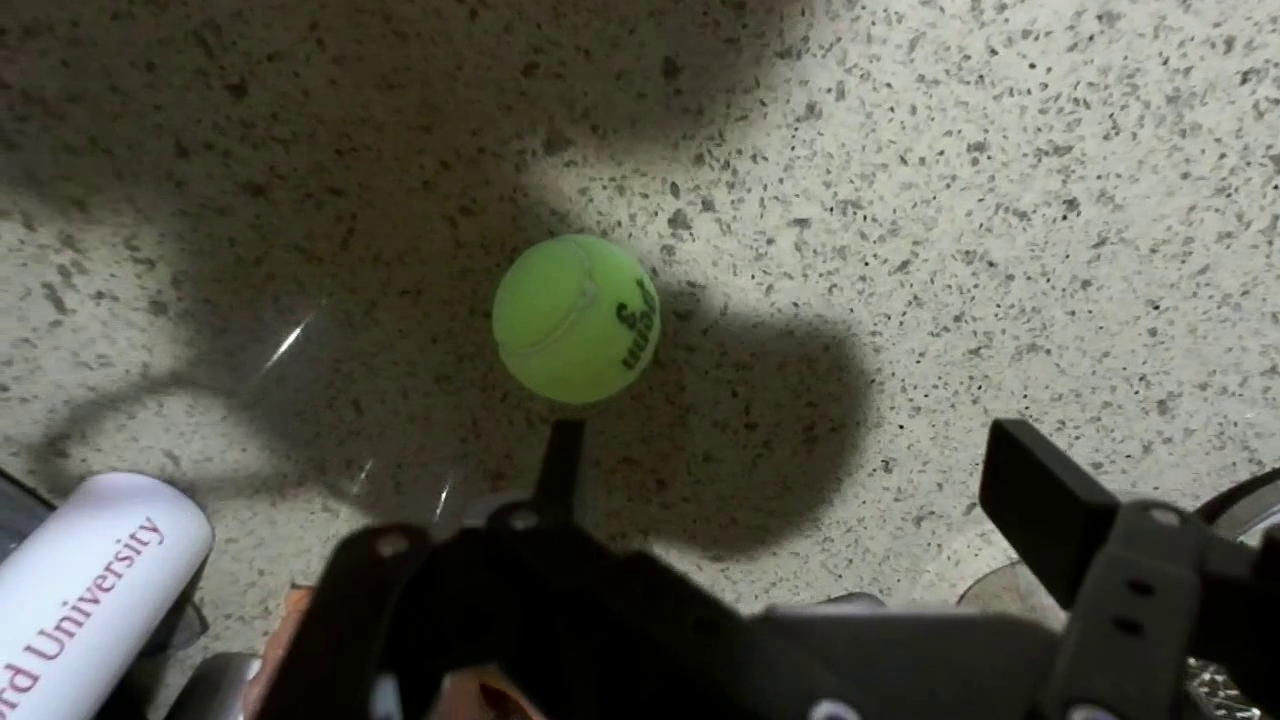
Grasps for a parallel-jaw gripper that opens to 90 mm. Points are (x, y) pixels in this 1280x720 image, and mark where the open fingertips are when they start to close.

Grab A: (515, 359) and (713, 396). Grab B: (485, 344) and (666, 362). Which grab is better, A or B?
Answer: B

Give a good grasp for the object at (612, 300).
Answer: [[472, 286], [683, 330]]

